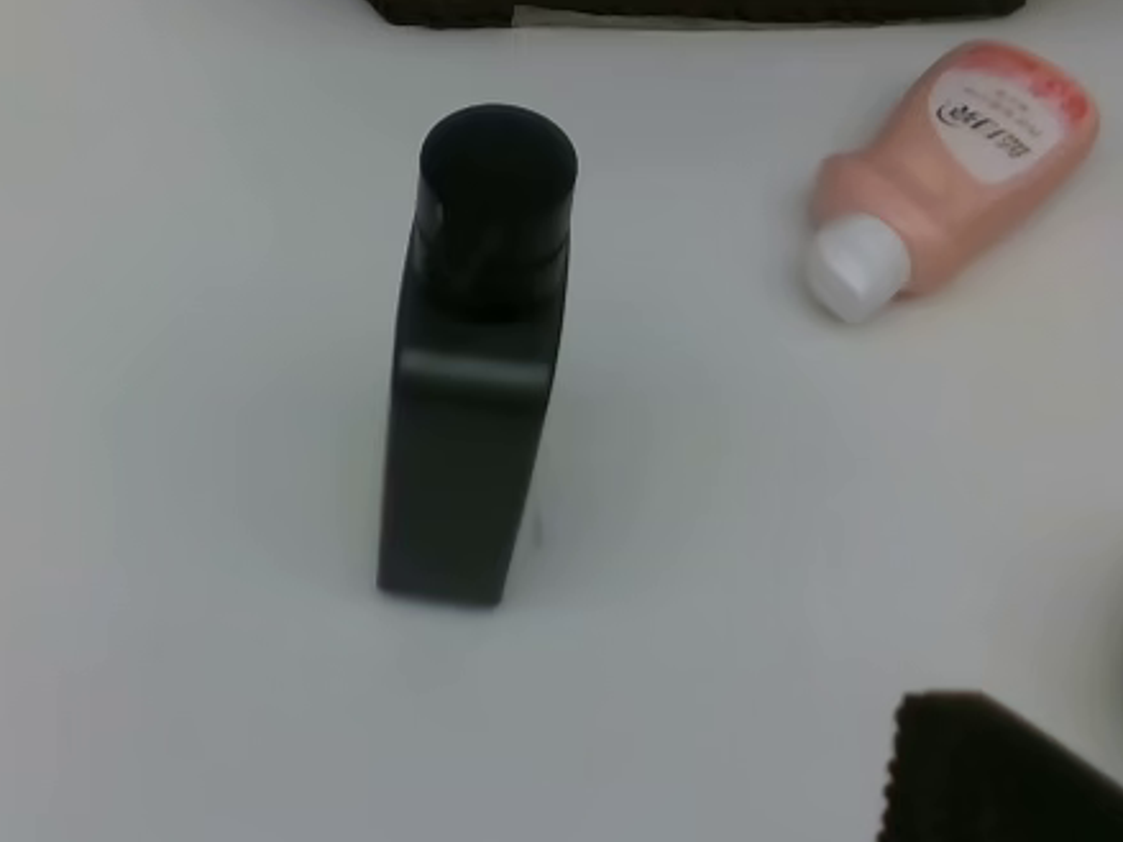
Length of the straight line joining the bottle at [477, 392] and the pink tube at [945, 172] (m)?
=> 0.215 metres
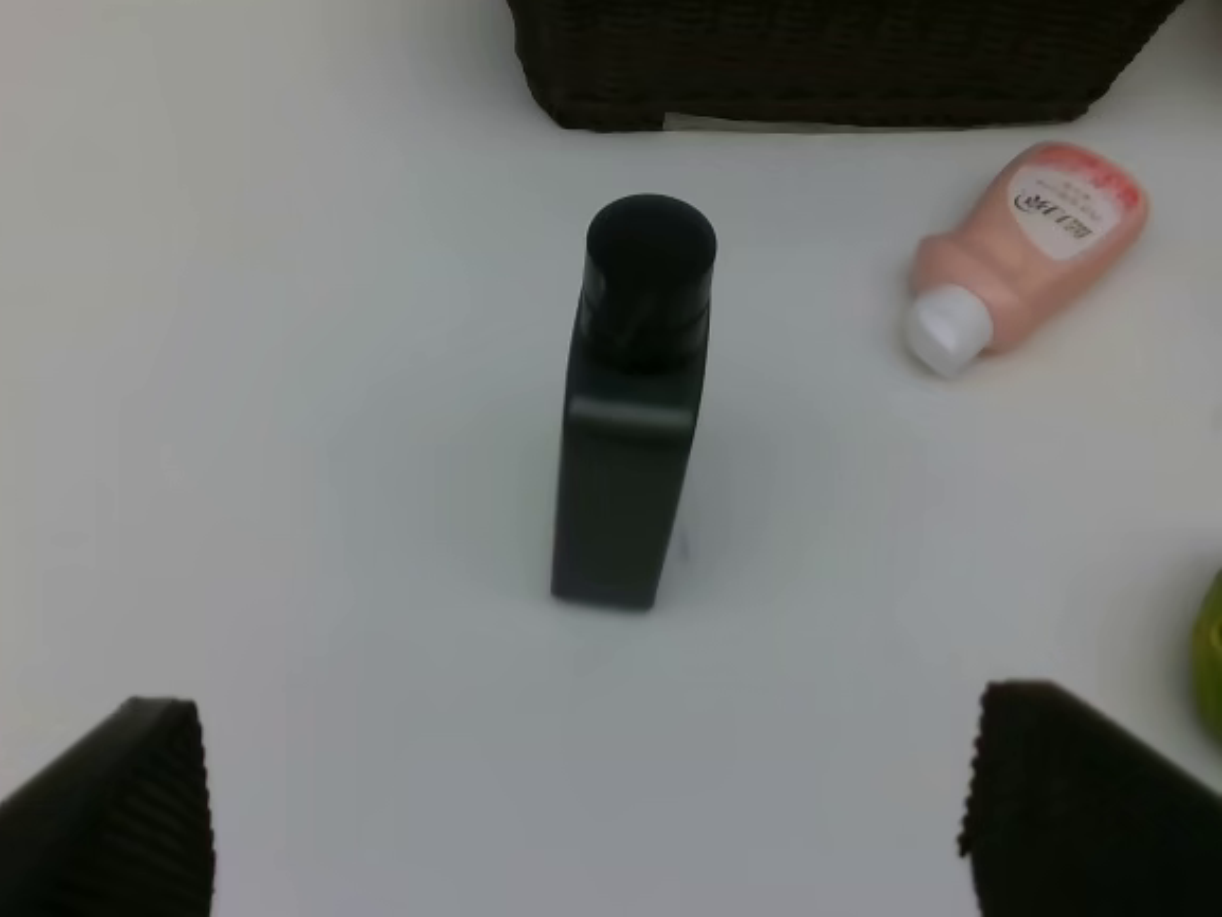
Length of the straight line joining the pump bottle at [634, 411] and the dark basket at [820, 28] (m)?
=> 0.234 metres
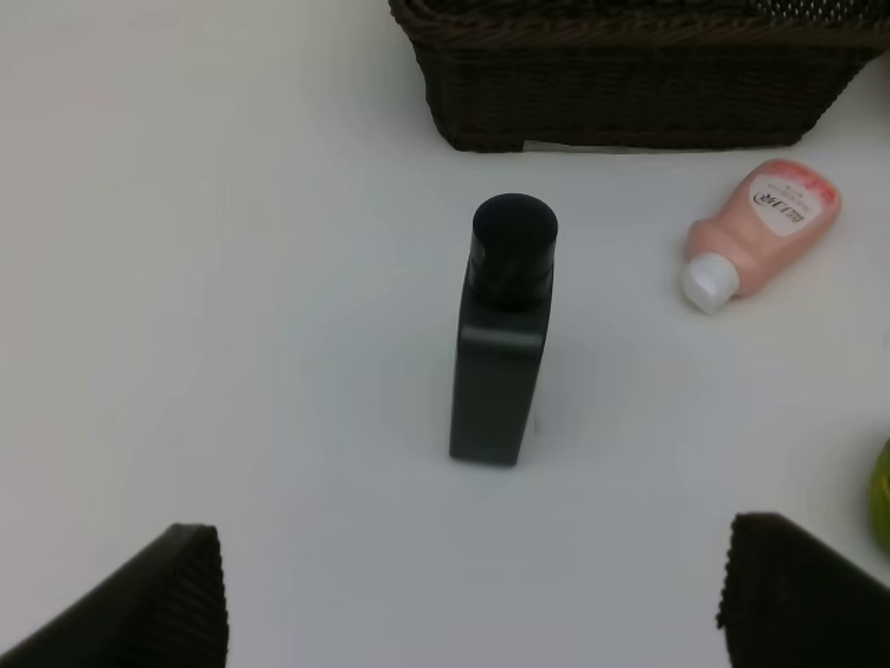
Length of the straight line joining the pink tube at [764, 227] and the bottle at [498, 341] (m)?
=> 0.221 metres
